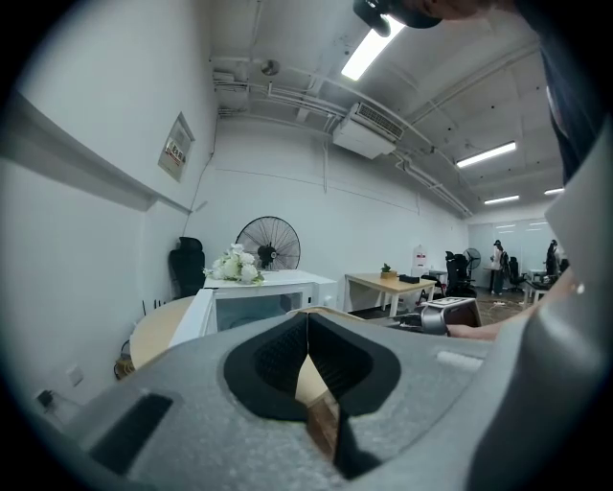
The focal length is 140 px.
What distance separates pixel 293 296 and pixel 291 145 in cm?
230.8

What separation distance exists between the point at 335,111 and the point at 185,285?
2923 mm

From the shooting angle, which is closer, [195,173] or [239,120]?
[195,173]

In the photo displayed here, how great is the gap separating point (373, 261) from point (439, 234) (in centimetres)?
305.9

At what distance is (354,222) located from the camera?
2389mm

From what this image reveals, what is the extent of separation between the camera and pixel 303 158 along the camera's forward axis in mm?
2101

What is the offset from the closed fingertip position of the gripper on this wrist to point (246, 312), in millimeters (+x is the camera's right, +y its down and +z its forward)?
(-282, 269, 500)

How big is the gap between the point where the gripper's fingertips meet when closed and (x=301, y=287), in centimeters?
39.3

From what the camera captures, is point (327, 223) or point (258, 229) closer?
point (258, 229)

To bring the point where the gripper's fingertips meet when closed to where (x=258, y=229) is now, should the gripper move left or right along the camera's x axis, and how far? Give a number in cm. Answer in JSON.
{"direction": "left", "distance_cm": 47.7}

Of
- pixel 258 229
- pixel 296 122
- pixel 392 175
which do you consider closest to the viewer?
pixel 258 229

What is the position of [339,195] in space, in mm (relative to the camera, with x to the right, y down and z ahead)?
(561, -794, 2305)

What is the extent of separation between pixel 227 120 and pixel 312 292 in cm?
266.1

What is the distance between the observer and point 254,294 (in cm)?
39.8

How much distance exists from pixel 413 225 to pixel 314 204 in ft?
8.48

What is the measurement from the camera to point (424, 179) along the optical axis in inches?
102.65

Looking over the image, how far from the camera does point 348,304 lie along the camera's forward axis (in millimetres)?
2297

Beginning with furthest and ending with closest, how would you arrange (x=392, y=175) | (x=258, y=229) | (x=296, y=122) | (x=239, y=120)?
(x=392, y=175)
(x=296, y=122)
(x=239, y=120)
(x=258, y=229)

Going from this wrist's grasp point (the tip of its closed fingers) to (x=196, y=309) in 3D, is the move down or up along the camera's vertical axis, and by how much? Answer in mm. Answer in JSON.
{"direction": "down", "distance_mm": 64}

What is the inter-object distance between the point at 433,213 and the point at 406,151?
2332 mm

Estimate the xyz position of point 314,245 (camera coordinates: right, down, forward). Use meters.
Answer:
(0.132, 0.030, 2.132)

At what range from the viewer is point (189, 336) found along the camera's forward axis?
0.439 ft

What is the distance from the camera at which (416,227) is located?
3.04 m

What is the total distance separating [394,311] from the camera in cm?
137.0

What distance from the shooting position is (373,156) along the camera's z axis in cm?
231.1

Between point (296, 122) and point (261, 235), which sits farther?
point (296, 122)

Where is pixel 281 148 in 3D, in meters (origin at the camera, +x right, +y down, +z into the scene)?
(-0.377, -1.460, 1.982)
